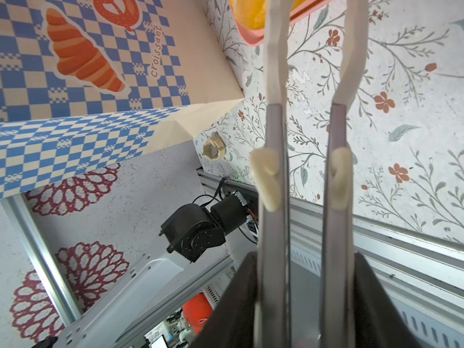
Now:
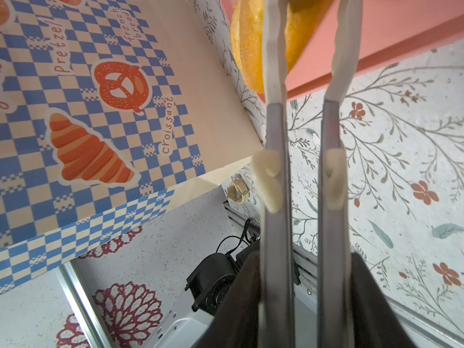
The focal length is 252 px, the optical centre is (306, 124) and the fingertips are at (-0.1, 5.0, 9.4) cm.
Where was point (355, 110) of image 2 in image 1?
[331, 37]
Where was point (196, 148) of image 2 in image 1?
[182, 80]
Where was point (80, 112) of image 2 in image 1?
[75, 15]
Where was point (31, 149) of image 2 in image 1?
[29, 35]
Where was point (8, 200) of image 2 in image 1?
[5, 77]
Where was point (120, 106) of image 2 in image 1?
[113, 20]
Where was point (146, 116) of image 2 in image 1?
[137, 37]
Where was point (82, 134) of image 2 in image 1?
[77, 35]
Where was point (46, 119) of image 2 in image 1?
[43, 12]
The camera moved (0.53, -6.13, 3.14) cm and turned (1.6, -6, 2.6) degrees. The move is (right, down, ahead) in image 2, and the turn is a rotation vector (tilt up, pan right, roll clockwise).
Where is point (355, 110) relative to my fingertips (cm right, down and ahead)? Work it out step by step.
In image 1: (331, 37)
Lens distortion: small, but non-square pixels can throw off triangulation
Depth by eye ≈ 20.5 cm
Right of the camera = (x − centre x) × depth ÷ focal length = (355 − 306) × 20.5 ÷ 252 = 4.0 cm
Down from the camera = (y − centre y) × depth ÷ focal length = (110 − 124) × 20.5 ÷ 252 = -1.1 cm
From the fingertips = (right, down, depth) − fingertips = (4.0, -1.1, 20.5) − (-0.1, 5.0, 9.4) = (4.1, -6.1, 11.1) cm
Is that point where the fingertips would close? no
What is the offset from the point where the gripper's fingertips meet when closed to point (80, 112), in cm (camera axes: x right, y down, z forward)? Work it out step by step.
In image 1: (75, 15)
Lens distortion: small, but non-square pixels can throw off triangulation
Depth by eye ≈ 22.7 cm
Right of the camera = (x − centre x) × depth ÷ focal length = (80 − 306) × 22.7 ÷ 252 = -20.4 cm
Down from the camera = (y − centre y) × depth ÷ focal length = (112 − 124) × 22.7 ÷ 252 = -1.1 cm
From the fingertips = (right, down, depth) − fingertips = (-20.4, -1.1, 22.7) − (-0.1, 5.0, 9.4) = (-20.3, -6.1, 13.3) cm
Is that point where the fingertips would close? no
